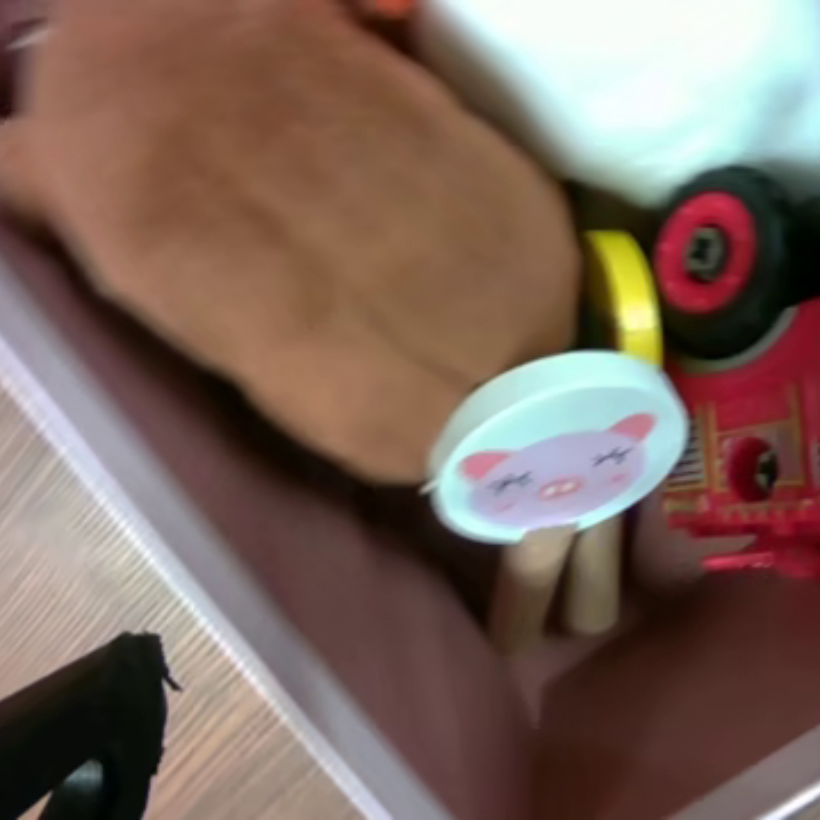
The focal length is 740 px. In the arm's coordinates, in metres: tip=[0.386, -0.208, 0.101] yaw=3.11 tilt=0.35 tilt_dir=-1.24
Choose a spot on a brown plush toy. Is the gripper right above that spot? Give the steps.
Brown plush toy: pixel (281, 197)
Where the gripper would land: (553, 537)
Gap right in the image ~ -0.036 m
Gap up in the image ~ 0.062 m
Image right, in the arm's axes = (cos(yaw), sin(yaw)) = (cos(3.11), sin(3.11)) = (-1.000, 0.032)
Image up, in the arm's axes = (-sin(yaw), cos(yaw)) = (-0.032, -1.000)
Move = gap right * image right + gap up * image up = -0.036 * (-1.000, 0.032) + 0.062 * (-0.032, -1.000) = (0.034, -0.063) m
New position = tip + move = (0.386, -0.208) + (0.034, -0.063) = (0.420, -0.271) m
Distance to move = sqrt(0.034**2 + (-0.063)**2) = 0.072 m
Lined up (within 0.02 m)? 0.072 >= 0.02, so no
